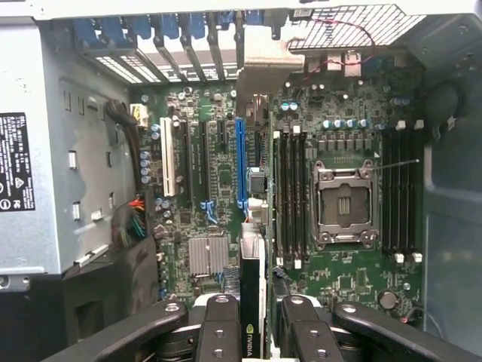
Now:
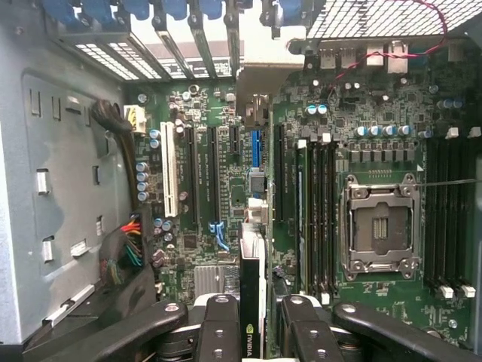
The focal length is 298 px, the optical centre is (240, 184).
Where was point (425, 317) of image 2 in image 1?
[383, 281]
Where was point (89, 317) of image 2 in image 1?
[106, 263]
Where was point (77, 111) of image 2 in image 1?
[94, 108]
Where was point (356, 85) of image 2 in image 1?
[321, 86]
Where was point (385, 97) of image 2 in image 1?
[345, 96]
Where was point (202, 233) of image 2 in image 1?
[196, 210]
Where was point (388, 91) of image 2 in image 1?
[349, 91]
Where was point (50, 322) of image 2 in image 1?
[78, 264]
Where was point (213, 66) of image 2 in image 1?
[202, 72]
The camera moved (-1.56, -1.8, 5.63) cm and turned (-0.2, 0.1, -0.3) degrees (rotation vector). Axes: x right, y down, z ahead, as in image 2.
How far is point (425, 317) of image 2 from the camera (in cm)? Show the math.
Match in image 1: (383, 281)
Lens distortion: small
Corrected for the turn = (383, 281) rotated by (0.2, -0.1, 0.3) degrees = (382, 281)
Shift in x = 382 - 425 = -43 px
Pixels from centre = 382 - 240 = 142 px
Depth = (focal length · move right - pixels from centre · move ahead) / shift = (298 · (-1.56) - 142 · 5.63) / (-43) = (-464.88 - 799.46) / (-43) = -1264.34 / (-43) = 29.4 cm
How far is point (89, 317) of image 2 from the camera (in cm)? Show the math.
Match in image 1: (106, 263)
Lens distortion: small
Corrected for the turn = (106, 263) rotated by (0.2, -0.1, 0.3) degrees = (105, 261)
Shift in y = 261 - 317 = -56 px
Pixels from centre = 261 - 184 = 77 px
Depth = (focal length · move down - pixels from centre · move ahead) / shift = (298 · (-1.8) - 77 · 5.63) / (-56) = (-536.4 - 433.51) / (-56) = -969.91 / (-56) = 17.3 cm
